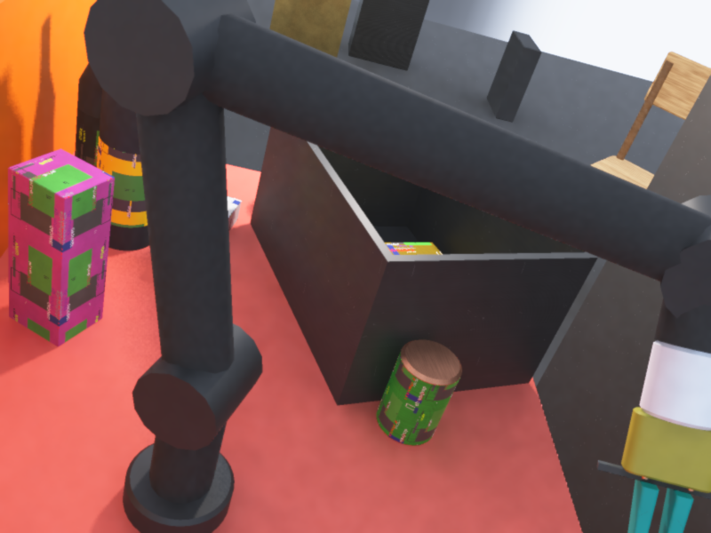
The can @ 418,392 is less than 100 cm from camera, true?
yes
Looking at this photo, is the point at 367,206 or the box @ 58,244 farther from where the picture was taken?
The point at 367,206 is deeper.
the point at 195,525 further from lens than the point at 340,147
yes
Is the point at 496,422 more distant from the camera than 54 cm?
yes
